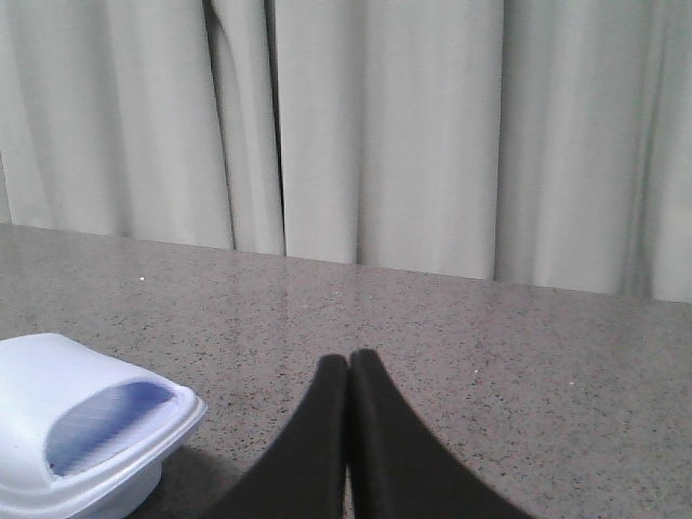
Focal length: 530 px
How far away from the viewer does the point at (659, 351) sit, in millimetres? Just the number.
471
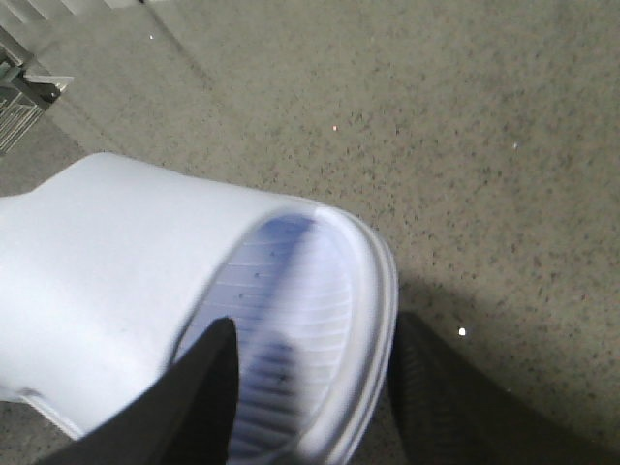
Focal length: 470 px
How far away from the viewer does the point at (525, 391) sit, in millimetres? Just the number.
215
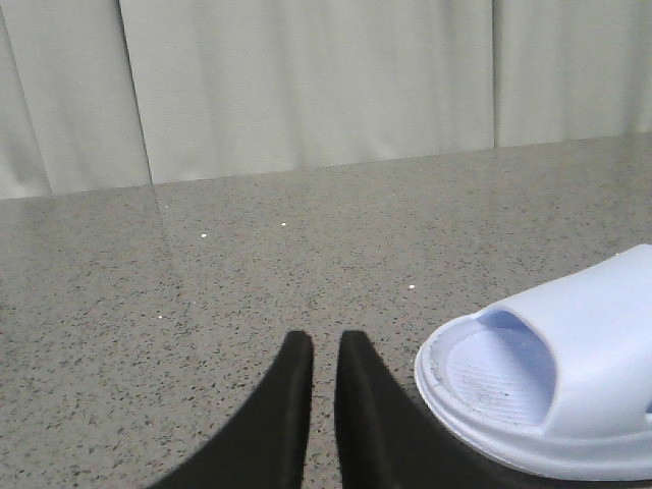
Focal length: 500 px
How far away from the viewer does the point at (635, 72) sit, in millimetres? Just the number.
647
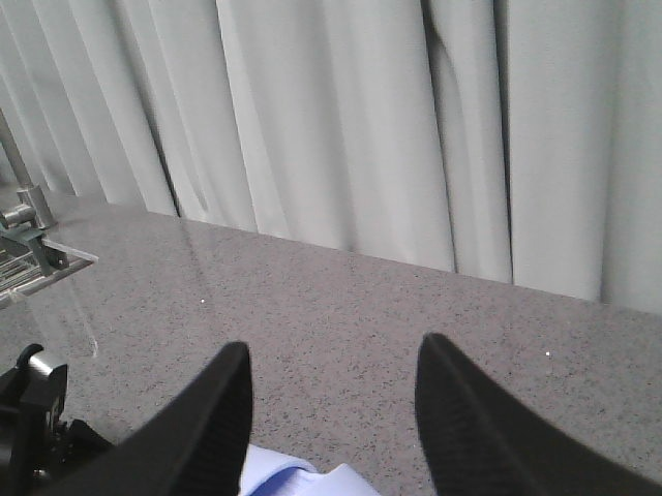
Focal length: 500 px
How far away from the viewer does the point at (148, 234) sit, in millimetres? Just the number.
953
